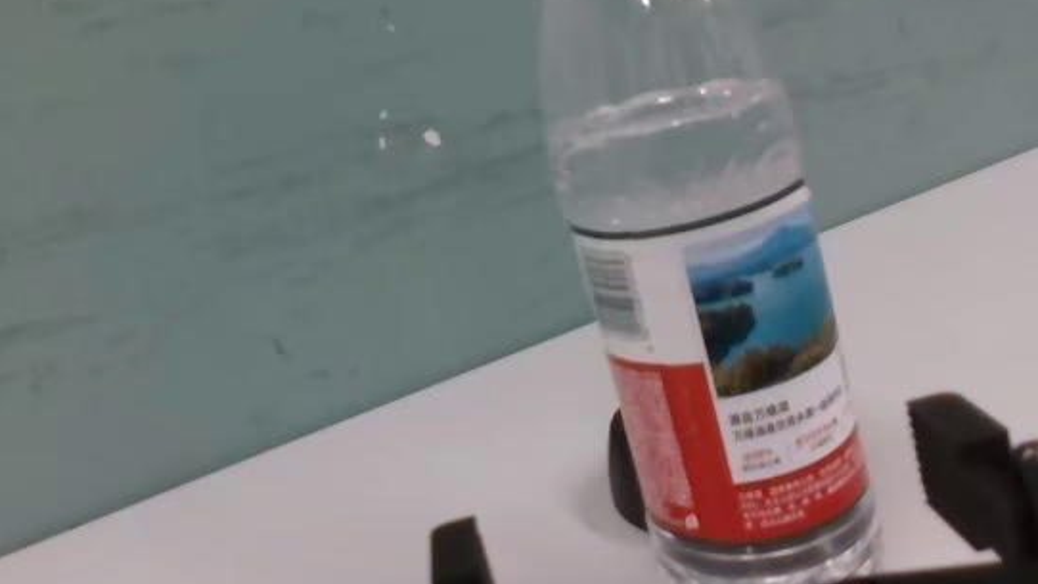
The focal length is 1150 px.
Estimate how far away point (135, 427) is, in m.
0.546
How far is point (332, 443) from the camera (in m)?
0.556
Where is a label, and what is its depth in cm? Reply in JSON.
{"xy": [713, 309], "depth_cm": 28.8}
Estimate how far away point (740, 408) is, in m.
0.294
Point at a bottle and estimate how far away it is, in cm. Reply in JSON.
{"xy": [675, 148], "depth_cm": 27.9}
